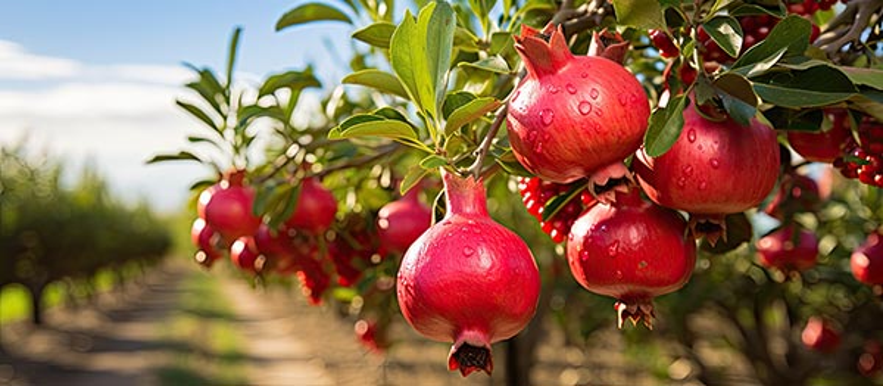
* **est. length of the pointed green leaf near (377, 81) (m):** 0.048
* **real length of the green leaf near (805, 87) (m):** 0.064
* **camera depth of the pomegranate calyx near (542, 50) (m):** 0.760
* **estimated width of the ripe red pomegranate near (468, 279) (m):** 0.087
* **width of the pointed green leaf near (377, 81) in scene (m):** 0.015
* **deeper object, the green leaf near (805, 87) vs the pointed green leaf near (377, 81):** pointed green leaf
